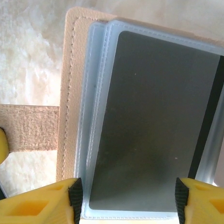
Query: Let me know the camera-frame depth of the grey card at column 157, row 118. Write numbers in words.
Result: nine centimetres
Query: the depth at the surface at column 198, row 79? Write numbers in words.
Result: nine centimetres
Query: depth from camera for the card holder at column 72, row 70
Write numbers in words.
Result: eight centimetres
